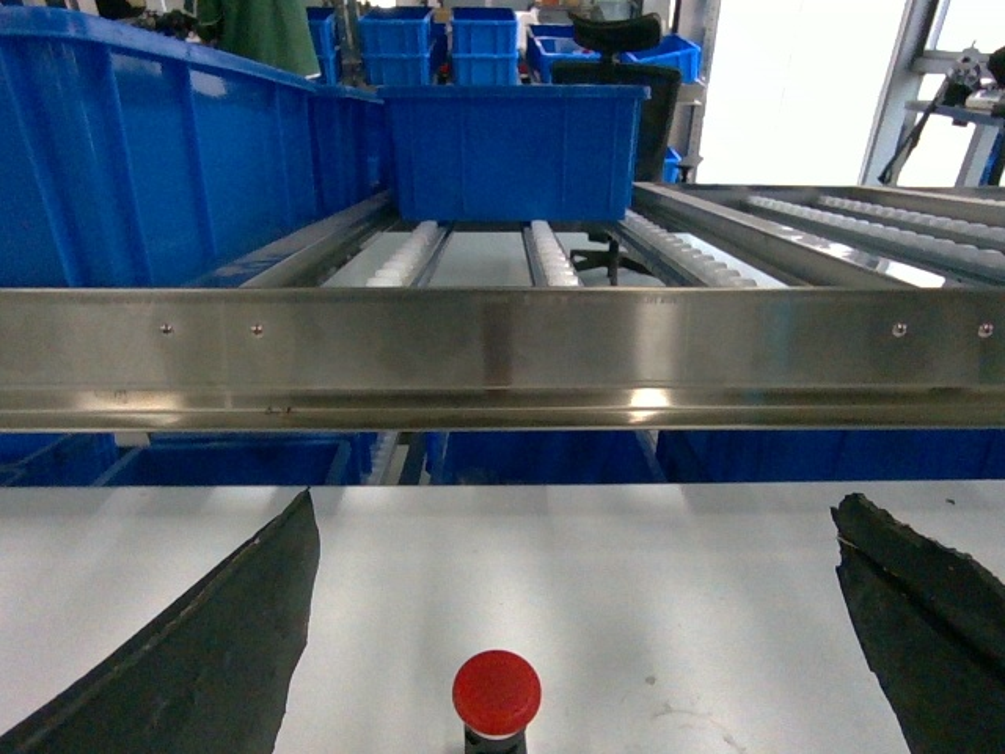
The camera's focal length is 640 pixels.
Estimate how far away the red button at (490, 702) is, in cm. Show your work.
True size ~ 3.7 cm
Edge pixels: (453, 702), (540, 702)
Apparent size = 540 - 453 = 87 px
Depth = focal length * true size / apparent size = 640 * 3.7 / 87 = 27.2 cm
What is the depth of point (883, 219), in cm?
105.2
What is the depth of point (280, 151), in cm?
65.2
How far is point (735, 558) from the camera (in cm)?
43.2
